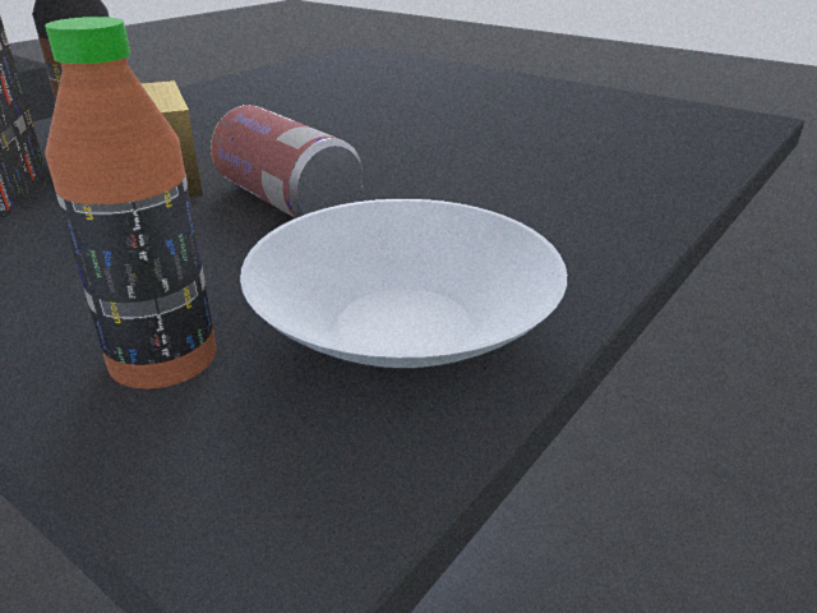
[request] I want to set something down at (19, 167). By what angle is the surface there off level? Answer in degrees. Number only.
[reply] 90
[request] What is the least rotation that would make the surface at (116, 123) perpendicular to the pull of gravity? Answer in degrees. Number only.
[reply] 66
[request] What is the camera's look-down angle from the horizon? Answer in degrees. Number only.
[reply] 32
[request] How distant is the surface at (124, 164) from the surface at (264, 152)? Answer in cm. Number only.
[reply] 21.3
